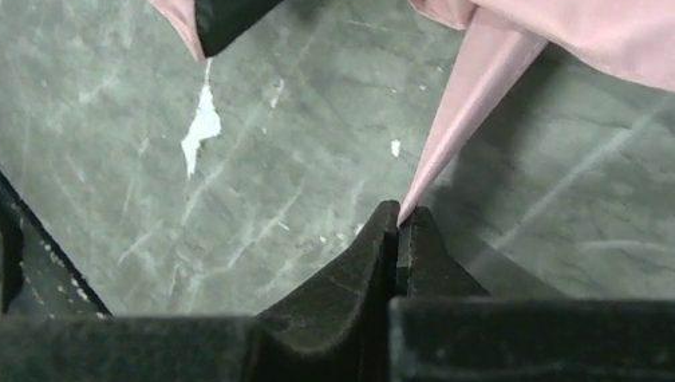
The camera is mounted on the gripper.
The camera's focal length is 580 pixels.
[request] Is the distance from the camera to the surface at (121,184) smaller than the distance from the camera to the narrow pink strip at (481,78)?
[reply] No.
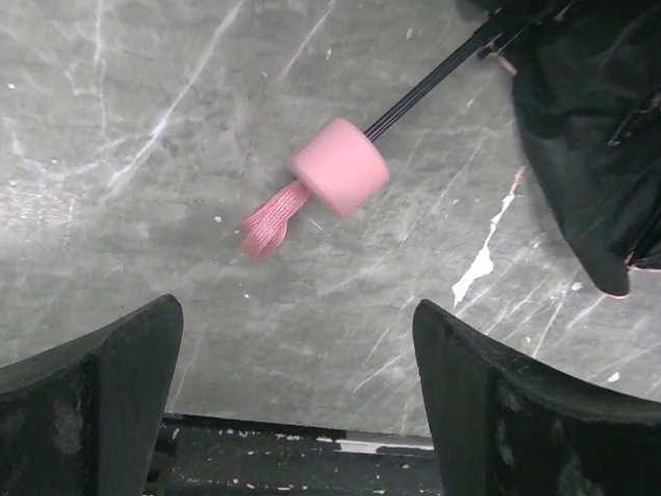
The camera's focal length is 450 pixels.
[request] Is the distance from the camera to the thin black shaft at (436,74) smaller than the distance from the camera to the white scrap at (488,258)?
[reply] Yes.
